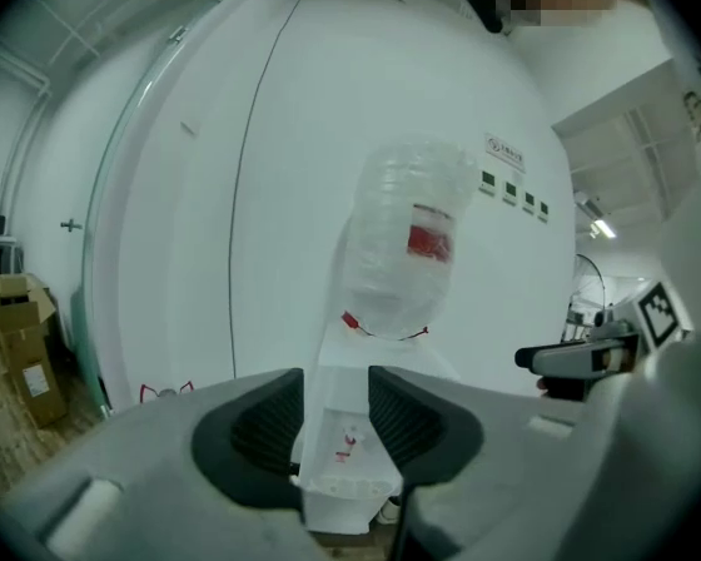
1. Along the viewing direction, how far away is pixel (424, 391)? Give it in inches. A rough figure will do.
3 in
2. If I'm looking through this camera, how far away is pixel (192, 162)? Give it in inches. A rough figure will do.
19 in
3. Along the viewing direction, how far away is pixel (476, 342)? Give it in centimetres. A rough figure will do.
66 cm
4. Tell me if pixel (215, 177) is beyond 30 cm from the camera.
yes
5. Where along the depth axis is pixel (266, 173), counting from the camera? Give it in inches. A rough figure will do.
21 in
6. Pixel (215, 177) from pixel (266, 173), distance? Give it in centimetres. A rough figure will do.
18 cm
